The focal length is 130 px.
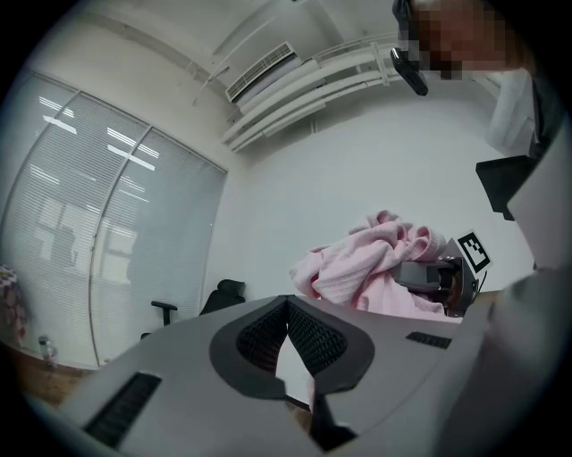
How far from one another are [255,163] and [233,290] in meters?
1.700

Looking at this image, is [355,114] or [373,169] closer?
[373,169]

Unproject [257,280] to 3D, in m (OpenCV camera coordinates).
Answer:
(-0.264, 0.476, 1.210)

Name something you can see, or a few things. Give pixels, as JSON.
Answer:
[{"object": "laundry", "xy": [375, 263]}]

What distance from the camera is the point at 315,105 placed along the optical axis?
3.528 ft

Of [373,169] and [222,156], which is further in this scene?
[222,156]

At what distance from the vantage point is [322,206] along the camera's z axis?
1.027 meters

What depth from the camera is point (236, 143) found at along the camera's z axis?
63.52 inches

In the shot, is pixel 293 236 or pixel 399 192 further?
pixel 293 236

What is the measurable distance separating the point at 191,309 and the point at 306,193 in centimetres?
163.4

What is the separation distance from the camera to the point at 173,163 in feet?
3.635

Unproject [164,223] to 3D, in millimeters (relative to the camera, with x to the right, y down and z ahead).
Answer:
(-1163, -64, 1041)

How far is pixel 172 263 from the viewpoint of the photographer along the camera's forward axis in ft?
3.465

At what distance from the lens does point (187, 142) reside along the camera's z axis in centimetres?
120.2

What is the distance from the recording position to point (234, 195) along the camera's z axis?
1713 millimetres

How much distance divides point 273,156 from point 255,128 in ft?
1.383

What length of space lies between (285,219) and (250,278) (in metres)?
0.681

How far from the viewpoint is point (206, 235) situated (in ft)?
4.541
